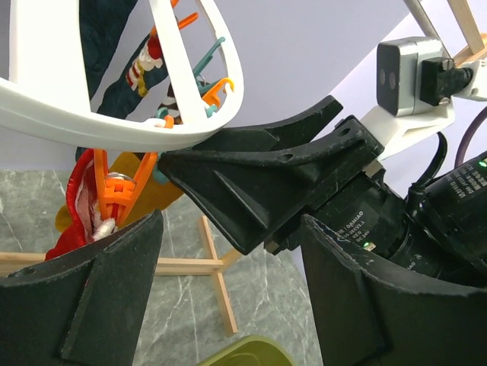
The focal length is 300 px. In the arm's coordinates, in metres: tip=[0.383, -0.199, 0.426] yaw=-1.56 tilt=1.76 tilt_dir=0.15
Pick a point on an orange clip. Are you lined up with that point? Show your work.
Orange clip: pixel (119, 190)
Going straight down, the gripper lands: below the image
Offset right in the image ≈ -0.052 m
Offset up in the image ≈ 0.018 m
Image right, in the arm's axes = (cos(yaw), sin(yaw)) = (cos(-1.56), sin(-1.56)) = (0.011, -1.000)
Image up, in the arm's axes = (-sin(yaw), cos(yaw)) = (1.000, 0.011)
Move = offset right × image right + offset up × image up = -0.052 × (0.011, -1.000) + 0.018 × (1.000, 0.011) = (0.017, 0.052) m
Goal = tip + move = (0.383, -0.199) + (0.017, 0.052) = (0.400, -0.147) m
Distance to move = √(0.017² + 0.052²) = 0.055 m
Lined up (within 0.02 m)? 0.055 ≥ 0.02, so no
